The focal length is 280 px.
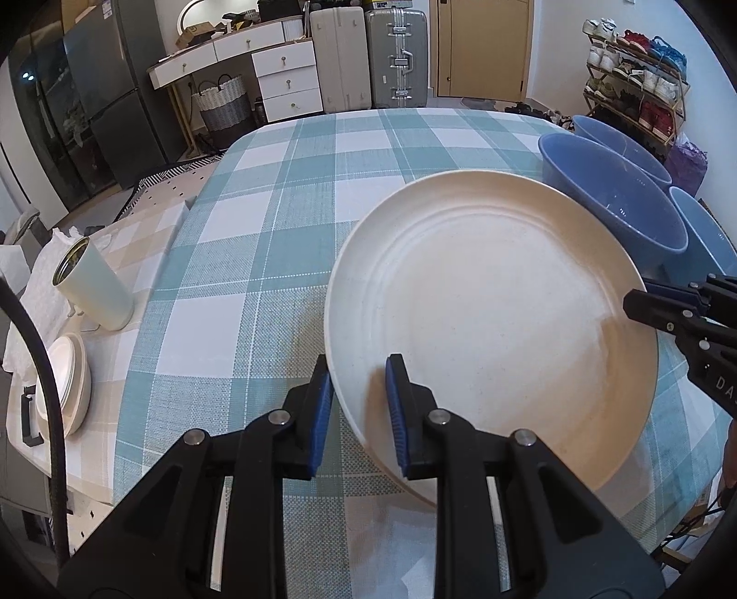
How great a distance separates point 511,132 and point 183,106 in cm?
246.5

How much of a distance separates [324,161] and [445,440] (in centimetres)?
41.8

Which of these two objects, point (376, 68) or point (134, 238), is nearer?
point (134, 238)

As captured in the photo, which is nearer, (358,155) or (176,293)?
(176,293)

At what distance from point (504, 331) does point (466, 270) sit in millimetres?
49

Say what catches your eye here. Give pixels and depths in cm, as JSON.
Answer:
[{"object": "checked table", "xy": [286, 217], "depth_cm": 32.0}]

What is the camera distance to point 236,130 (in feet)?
5.803

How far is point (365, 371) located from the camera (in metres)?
0.142

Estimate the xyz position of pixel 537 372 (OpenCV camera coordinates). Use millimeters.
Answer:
(113, 53, 150)

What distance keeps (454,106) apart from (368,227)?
2.654 meters

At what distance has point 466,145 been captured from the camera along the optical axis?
0.413m

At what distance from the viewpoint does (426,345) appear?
0.162m

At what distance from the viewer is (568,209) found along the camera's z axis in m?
0.173

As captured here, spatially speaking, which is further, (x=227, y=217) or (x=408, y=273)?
(x=227, y=217)

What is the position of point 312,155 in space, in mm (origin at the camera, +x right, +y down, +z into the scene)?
(-79, -219, 419)

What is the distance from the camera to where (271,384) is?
0.658 feet

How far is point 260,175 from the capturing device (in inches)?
15.59

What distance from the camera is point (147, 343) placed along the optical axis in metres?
0.225
